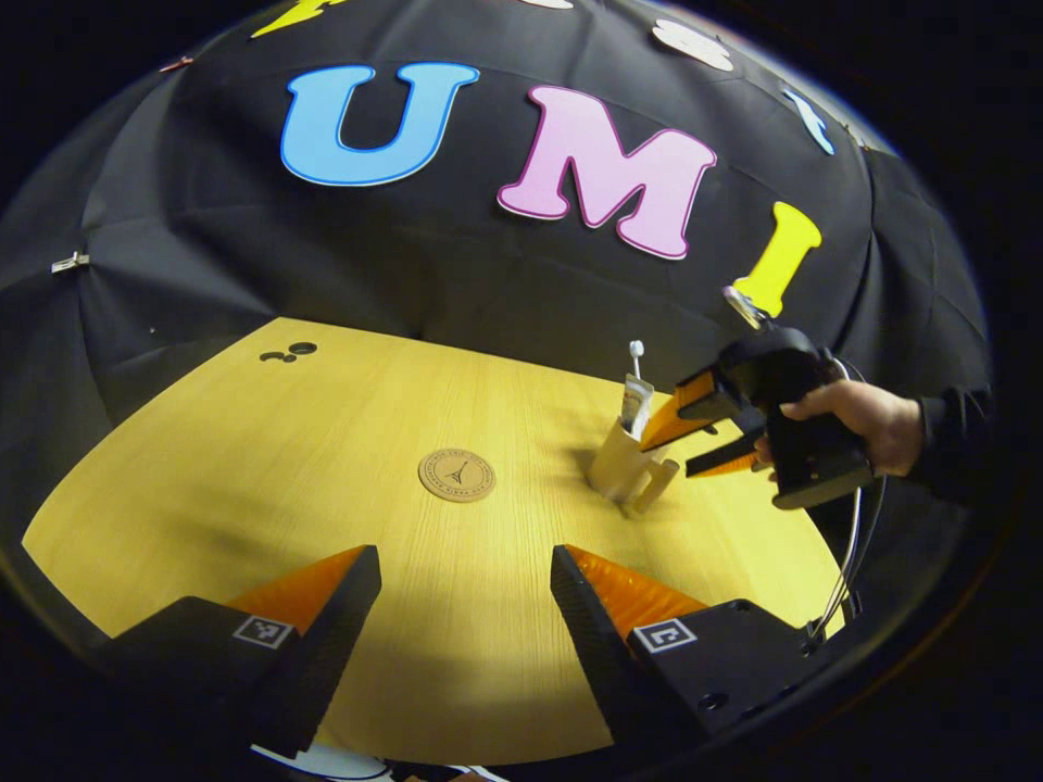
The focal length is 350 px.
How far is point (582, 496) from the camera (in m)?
0.388
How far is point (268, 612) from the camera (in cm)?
7.7
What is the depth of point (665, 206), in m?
0.446
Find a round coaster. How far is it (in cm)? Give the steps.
Location: (454, 470)
Endpoints: (419, 465), (494, 484)
Apparent span = √((494 − 419)² + (484 − 465)²) = 77 px
Real span ≈ 8.8 cm
Depth = focal length × real span / apparent span = 350 × 8.8 / 77 = 40.0 cm
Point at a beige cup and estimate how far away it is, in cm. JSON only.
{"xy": [628, 474], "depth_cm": 37.1}
